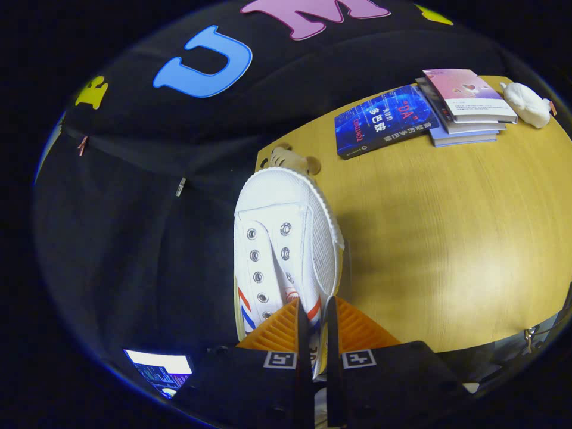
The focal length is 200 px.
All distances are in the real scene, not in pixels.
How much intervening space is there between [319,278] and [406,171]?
36.8 cm

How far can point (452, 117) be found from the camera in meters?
0.230

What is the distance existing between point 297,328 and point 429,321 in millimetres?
323

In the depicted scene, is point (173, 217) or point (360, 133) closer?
point (360, 133)

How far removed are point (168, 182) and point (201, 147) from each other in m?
0.281

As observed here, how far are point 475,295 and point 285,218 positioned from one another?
0.360 meters

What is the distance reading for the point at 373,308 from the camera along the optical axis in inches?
12.84

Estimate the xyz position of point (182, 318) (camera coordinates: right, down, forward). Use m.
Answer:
(-0.556, 0.575, 0.748)

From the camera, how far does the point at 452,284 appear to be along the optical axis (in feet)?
0.751

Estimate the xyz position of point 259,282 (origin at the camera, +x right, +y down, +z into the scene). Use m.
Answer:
(-0.022, 0.059, 0.141)

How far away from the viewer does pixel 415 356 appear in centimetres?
4.5

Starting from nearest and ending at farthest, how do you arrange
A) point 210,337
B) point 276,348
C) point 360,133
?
point 276,348 < point 360,133 < point 210,337

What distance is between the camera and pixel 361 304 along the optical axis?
347 millimetres

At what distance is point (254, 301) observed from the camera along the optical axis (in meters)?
0.142

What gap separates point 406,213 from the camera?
0.337 meters

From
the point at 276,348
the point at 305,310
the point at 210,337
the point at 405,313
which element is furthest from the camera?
the point at 210,337

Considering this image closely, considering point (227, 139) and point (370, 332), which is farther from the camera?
point (227, 139)

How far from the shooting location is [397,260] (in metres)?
0.325

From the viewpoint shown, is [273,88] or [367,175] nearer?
[367,175]

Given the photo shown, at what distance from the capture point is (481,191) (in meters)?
0.225

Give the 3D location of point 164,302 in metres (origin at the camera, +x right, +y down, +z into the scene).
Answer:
(-0.617, 0.465, 0.723)

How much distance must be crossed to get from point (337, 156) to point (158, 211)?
2.908 ft

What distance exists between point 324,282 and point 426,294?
11.19 inches
